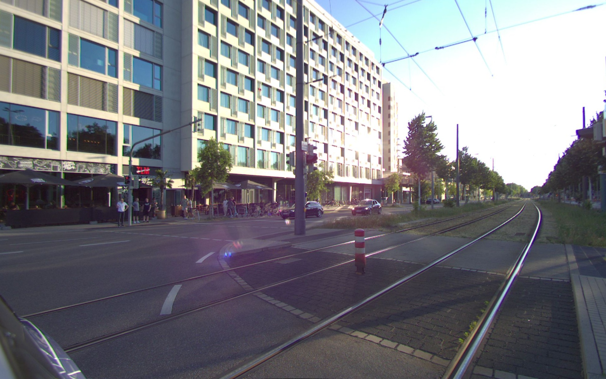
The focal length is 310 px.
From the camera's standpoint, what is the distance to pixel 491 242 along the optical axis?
1006 centimetres

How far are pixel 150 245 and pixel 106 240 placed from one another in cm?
306

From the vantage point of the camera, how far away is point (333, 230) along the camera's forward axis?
13882 millimetres

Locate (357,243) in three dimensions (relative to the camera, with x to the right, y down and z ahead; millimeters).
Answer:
(1899, 1700, 10075)

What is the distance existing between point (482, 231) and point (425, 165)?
11.3 m

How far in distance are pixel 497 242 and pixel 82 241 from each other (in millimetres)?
14840

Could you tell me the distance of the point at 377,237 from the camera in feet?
37.2

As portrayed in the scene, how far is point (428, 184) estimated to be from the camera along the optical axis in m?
24.8

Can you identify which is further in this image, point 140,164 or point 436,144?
point 140,164

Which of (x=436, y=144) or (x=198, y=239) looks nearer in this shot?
(x=198, y=239)

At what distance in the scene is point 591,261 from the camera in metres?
6.98

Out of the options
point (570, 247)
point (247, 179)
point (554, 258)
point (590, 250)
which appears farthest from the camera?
point (247, 179)

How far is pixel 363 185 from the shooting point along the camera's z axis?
6876 centimetres

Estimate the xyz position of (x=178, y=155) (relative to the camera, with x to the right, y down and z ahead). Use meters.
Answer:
(-12.46, -3.30, 32.86)

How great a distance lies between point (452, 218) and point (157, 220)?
2208cm

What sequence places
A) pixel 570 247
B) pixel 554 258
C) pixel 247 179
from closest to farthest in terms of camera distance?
pixel 554 258, pixel 570 247, pixel 247 179

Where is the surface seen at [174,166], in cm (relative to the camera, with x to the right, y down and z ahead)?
(-1274, -223, 3250)

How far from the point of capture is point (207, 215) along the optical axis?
30.2m

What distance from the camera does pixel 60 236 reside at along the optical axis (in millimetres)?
14932

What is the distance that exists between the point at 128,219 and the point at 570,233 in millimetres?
26753

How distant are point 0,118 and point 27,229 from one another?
9737mm

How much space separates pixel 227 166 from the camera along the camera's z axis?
1014 inches

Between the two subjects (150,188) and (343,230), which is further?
(150,188)
